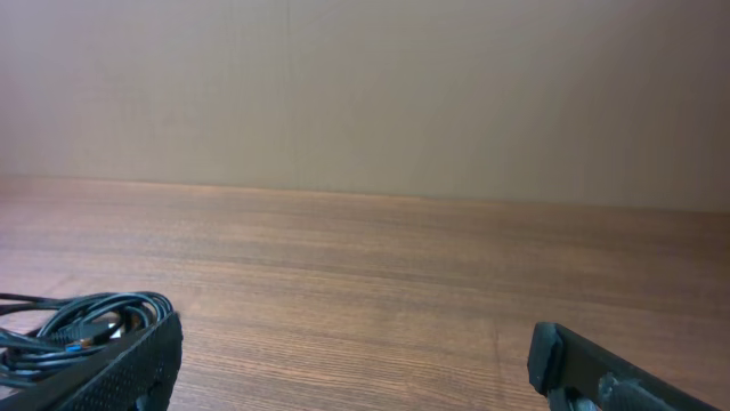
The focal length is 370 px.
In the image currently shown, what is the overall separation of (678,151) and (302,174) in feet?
1.906

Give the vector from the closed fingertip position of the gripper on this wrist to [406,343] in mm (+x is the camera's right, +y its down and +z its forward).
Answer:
(42, 92, 243)

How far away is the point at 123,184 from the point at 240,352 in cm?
53.0

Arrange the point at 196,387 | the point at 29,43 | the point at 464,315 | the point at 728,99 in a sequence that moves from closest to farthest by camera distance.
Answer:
the point at 196,387, the point at 464,315, the point at 728,99, the point at 29,43

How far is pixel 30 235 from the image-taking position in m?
0.525

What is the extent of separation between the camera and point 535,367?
9.8cm

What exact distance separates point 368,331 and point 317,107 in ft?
1.247

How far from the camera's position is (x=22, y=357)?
28.7 centimetres

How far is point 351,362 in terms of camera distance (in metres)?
0.319

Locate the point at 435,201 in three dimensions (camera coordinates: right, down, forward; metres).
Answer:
(0.122, -0.005, 0.610)

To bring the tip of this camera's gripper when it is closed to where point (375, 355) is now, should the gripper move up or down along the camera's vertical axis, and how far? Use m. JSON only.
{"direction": "down", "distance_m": 0.098}

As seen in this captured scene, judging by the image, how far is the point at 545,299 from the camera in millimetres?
388

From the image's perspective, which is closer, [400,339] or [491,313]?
[400,339]

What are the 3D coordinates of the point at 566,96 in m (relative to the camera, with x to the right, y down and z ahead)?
(0.298, -0.157, 0.534)

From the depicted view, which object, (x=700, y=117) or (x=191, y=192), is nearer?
(x=700, y=117)

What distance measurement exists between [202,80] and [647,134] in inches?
27.31

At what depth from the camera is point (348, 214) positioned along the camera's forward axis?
0.571 metres

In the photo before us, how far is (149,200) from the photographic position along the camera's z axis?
63.0cm

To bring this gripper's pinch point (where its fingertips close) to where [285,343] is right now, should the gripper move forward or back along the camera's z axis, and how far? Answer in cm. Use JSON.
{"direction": "forward", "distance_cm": 24.5}

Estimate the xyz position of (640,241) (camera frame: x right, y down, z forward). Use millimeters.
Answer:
(372, 49, 488)

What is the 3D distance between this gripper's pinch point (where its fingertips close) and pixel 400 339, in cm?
26.5

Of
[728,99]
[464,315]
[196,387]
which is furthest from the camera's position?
[728,99]

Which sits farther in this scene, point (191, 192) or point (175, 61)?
point (191, 192)

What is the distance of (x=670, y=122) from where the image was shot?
524mm

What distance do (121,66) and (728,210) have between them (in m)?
1.000

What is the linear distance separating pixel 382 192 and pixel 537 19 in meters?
0.339

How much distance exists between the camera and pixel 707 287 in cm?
40.4
